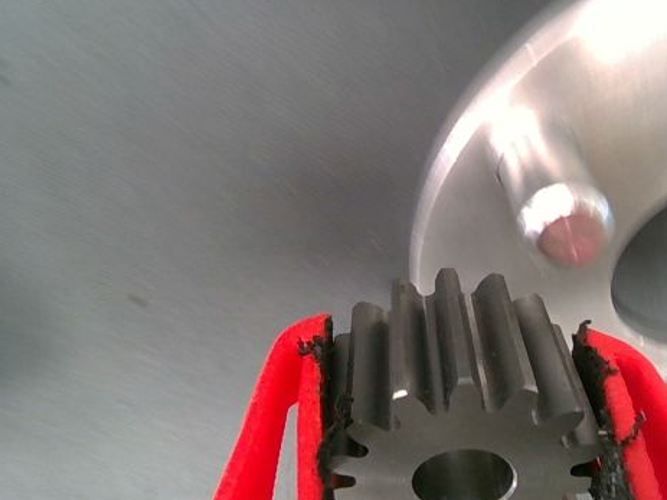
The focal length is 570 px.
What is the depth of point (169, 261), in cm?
13.0
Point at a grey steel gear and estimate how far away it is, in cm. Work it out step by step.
Position in the image: (467, 435)
Edges: (336, 407), (589, 407)
Apparent span = 589 - 336 = 253 px
Actual span ≈ 3.5 cm
Distance from the camera = focal length * actual span / apparent span = 570 * 3.5 / 253 = 7.9 cm
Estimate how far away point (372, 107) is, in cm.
10.9
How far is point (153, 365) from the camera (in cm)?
14.8
